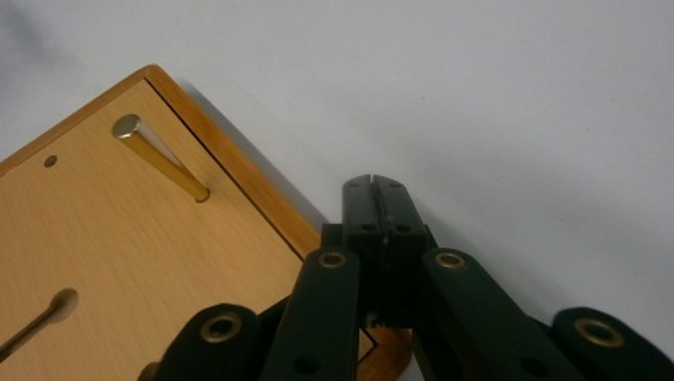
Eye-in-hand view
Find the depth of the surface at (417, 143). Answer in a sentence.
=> The camera sees the surface at (417, 143) at a depth of 5.6 inches.
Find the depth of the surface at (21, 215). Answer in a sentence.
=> The camera sees the surface at (21, 215) at a depth of 5.3 inches.
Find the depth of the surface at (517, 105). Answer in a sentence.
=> The camera sees the surface at (517, 105) at a depth of 5.6 inches.
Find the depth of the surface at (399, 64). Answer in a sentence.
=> The camera sees the surface at (399, 64) at a depth of 6.5 inches.
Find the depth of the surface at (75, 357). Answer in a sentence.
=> The camera sees the surface at (75, 357) at a depth of 4.1 inches.
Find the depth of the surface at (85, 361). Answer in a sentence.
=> The camera sees the surface at (85, 361) at a depth of 4.0 inches.
